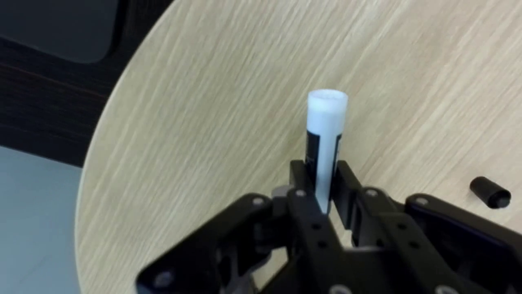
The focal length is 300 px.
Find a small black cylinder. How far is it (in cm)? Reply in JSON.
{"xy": [489, 191], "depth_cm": 23.0}
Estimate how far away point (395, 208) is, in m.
0.12
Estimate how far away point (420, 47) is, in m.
0.20
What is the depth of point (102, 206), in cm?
24.7
